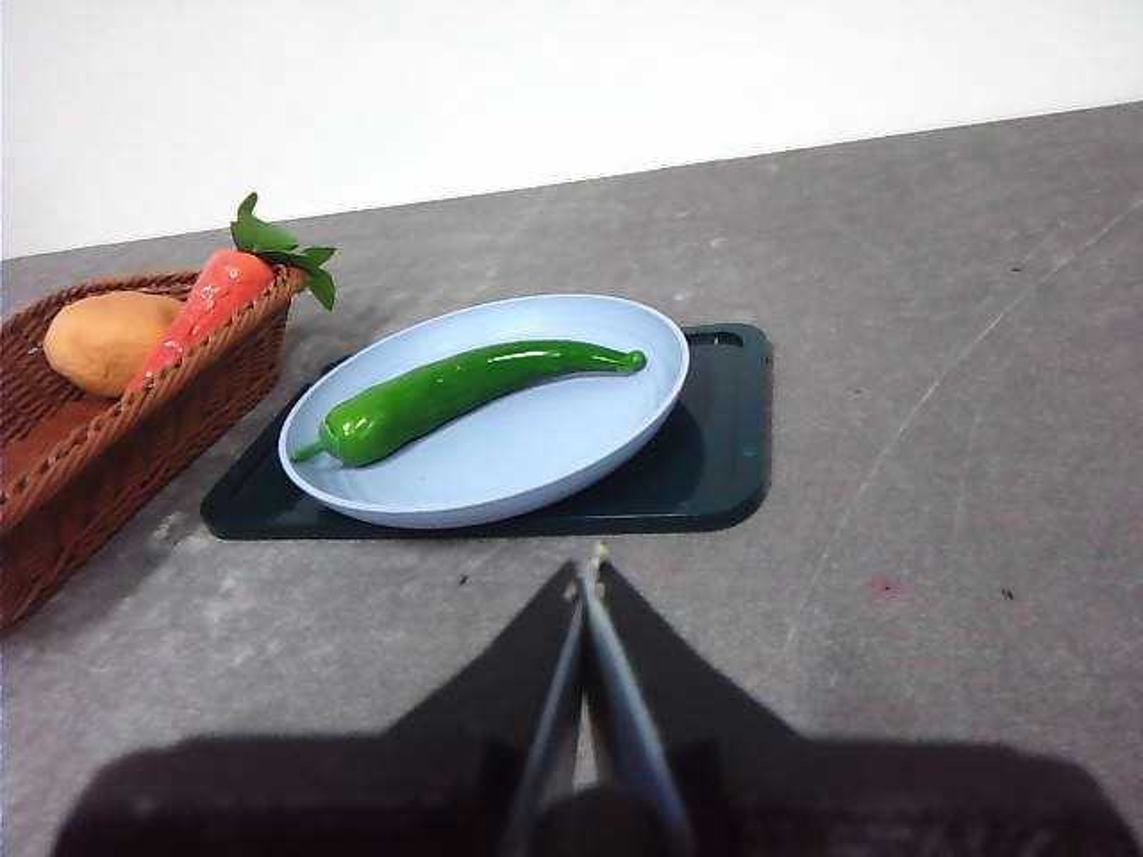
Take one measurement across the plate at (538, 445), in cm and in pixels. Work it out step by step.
True size ~ 18.9 cm
Edges: (291, 478), (686, 346)
Size in pixels = sqrt((686 - 291)**2 + (478 - 346)**2) = 416 px
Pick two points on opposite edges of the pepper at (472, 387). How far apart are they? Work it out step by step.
True size ~ 15.6 cm
Edges: (299, 448), (597, 344)
Size in pixels = sqrt((597 - 299)**2 + (448 - 344)**2) = 316 px
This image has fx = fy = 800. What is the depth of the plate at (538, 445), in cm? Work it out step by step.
Distance from the camera = focal length * true size / size in pixels = 800 * 18.9 / 416 = 36.3 cm
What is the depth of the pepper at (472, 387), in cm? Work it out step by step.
Distance from the camera = focal length * true size / size in pixels = 800 * 15.6 / 316 = 39.5 cm
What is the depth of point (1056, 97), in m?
0.64
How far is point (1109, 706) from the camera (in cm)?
22.6
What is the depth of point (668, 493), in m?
0.34
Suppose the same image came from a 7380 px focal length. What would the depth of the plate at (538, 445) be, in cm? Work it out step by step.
Distance from the camera = focal length * true size / size in pixels = 7380 * 18.9 / 416 = 335.3 cm
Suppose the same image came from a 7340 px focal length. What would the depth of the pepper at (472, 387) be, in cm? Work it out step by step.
Distance from the camera = focal length * true size / size in pixels = 7340 * 15.6 / 316 = 362.4 cm
